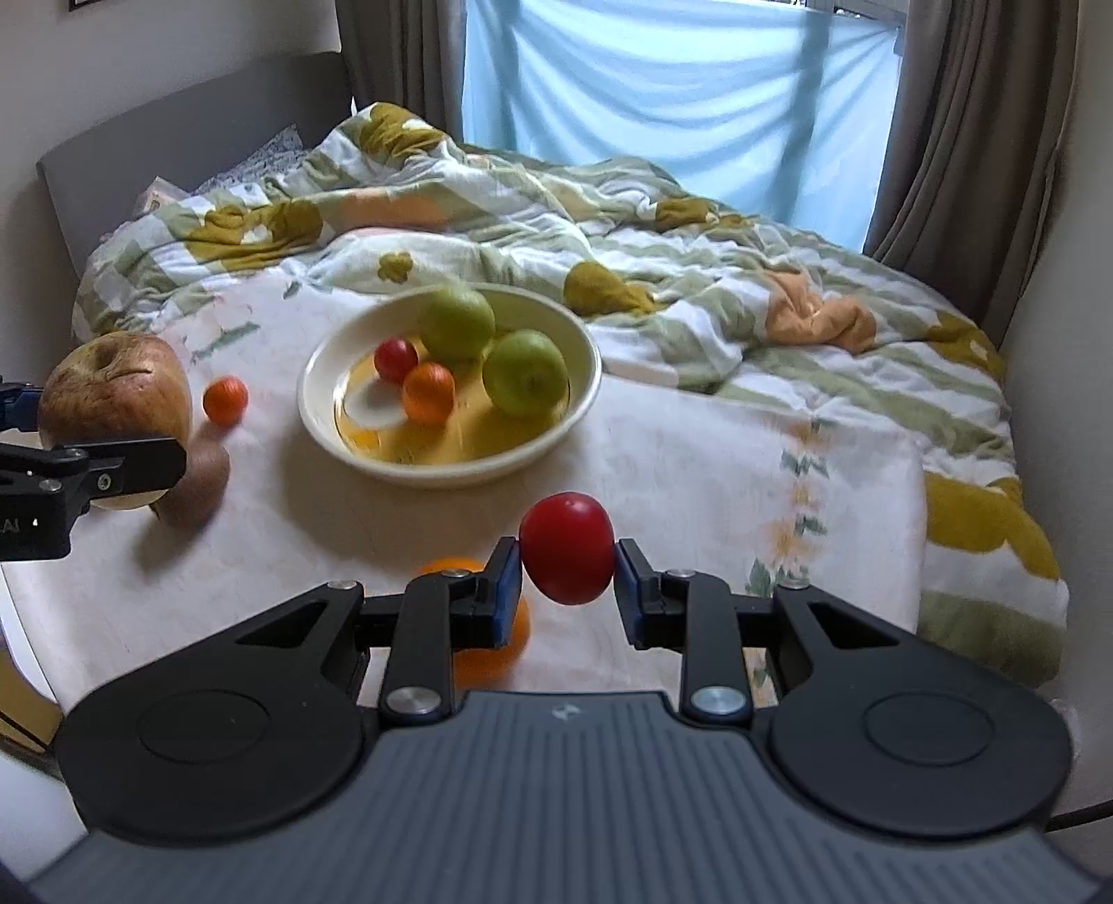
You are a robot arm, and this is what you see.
[request] If my eyes are on the small orange fruit at (226, 397) and I'm where the camera is, should I glance left or right to spot the small red tomato at (565, 538)?
[reply] right
[request] After rotating the photo 90 degrees clockwise, is the small red tomato at (565, 538) lower or higher than the small orange fruit at (226, 397)?
[reply] lower
[request] Rejecting the object shown higher in the frame, which of the small red tomato at (565, 538) or the small orange fruit at (226, 397) would be chosen?
[reply] the small red tomato
